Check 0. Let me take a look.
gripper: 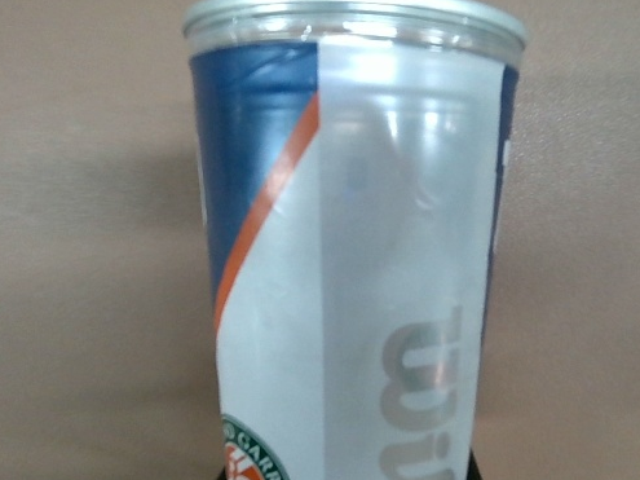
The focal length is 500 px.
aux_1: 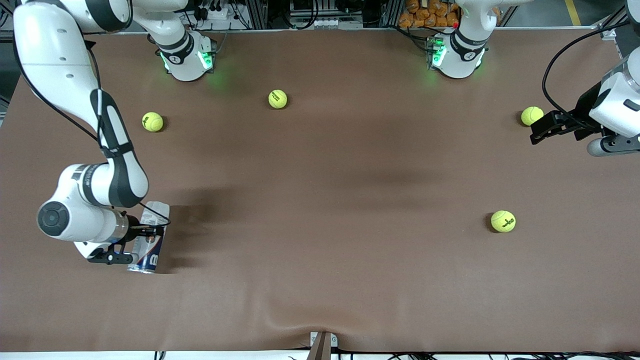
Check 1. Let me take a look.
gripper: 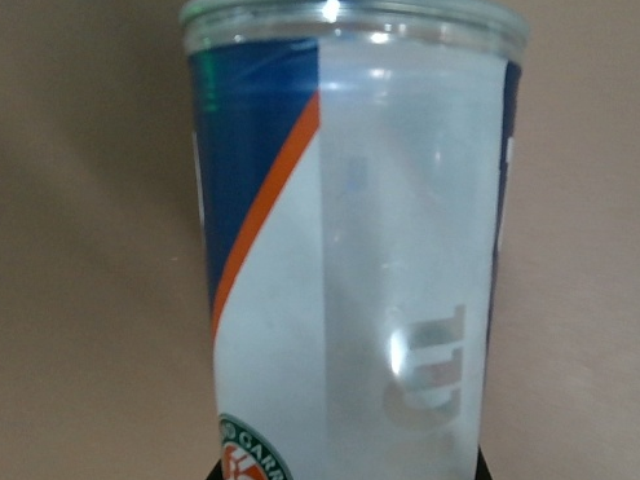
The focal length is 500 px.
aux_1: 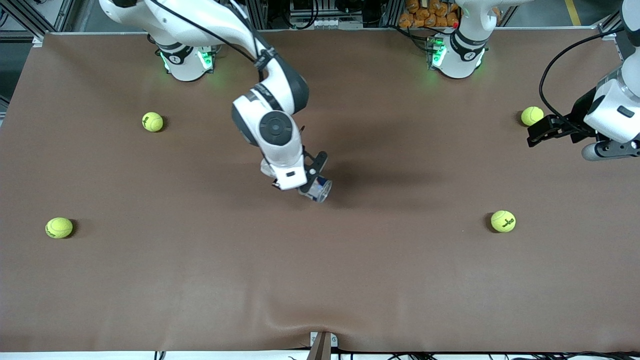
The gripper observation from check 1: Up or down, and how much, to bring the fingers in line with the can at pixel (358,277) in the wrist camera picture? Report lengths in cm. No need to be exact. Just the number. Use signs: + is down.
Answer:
-7
